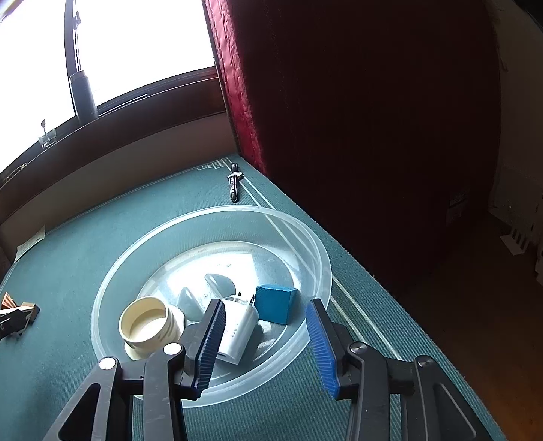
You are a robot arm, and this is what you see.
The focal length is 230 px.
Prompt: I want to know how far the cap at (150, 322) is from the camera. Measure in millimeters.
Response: About 168 mm.

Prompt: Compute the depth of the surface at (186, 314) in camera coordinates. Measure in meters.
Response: Somewhere near 0.193 m.

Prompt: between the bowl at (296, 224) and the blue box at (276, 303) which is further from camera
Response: I think the bowl.

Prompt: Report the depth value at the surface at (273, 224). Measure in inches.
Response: The depth is 10.3 in.

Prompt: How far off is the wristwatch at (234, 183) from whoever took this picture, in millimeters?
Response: Maybe 402 mm.

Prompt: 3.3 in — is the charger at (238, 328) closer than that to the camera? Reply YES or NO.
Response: NO.

